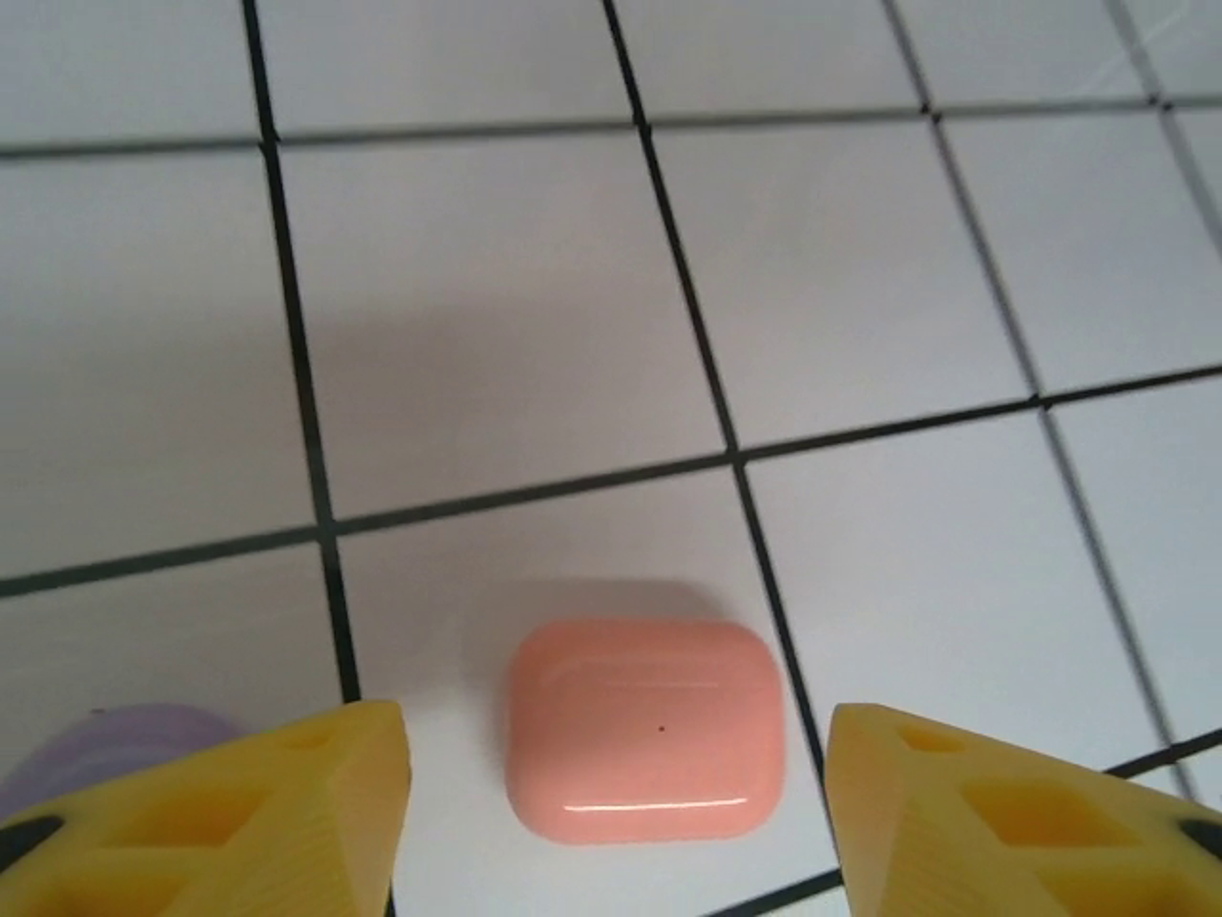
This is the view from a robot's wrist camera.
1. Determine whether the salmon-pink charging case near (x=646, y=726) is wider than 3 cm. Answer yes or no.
Yes
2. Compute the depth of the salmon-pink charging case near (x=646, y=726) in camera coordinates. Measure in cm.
15.1 cm
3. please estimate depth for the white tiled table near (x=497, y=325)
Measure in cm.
18.8 cm
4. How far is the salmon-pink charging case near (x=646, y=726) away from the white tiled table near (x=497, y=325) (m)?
0.101 m
